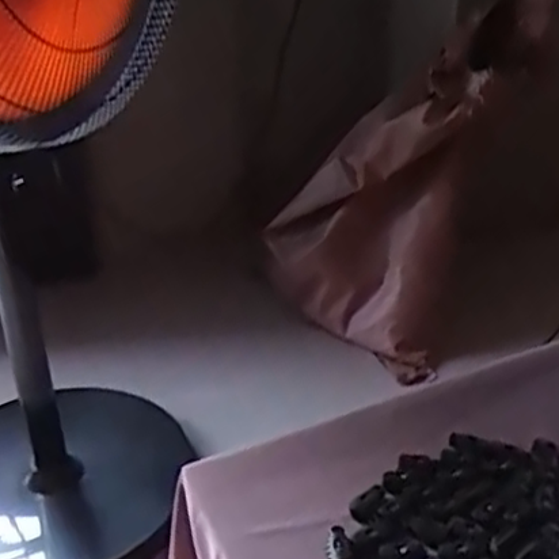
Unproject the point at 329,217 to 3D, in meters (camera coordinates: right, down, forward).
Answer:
(0.094, -0.117, 1.535)

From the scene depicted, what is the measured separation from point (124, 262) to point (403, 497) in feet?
4.291

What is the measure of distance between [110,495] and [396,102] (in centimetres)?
80.9

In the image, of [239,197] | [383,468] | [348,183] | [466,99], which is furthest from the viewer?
[239,197]

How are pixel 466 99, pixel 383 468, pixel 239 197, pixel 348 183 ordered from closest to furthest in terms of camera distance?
1. pixel 383 468
2. pixel 466 99
3. pixel 348 183
4. pixel 239 197

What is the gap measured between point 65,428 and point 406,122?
0.790 m

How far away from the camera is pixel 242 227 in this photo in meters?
1.858

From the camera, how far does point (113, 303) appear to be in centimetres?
182.6

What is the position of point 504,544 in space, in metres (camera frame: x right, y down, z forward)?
(0.136, 0.160, 0.497)

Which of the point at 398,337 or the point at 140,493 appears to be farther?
the point at 398,337

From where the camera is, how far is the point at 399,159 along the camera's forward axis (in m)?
1.400

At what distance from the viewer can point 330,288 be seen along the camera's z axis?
5.190 ft

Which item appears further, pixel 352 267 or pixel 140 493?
pixel 352 267

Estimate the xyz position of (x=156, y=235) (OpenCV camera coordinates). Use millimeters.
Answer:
(-263, -95, 1753)

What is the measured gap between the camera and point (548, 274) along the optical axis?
147.2cm

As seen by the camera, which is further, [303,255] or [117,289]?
[117,289]

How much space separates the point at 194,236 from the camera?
180.0 cm

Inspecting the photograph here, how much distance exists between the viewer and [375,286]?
1.549 metres

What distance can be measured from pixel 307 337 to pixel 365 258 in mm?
202

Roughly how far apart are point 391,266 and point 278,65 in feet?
1.421

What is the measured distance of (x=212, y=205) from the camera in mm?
1754

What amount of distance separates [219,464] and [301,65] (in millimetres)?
1153

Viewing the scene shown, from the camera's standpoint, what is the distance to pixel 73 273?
169.9 cm
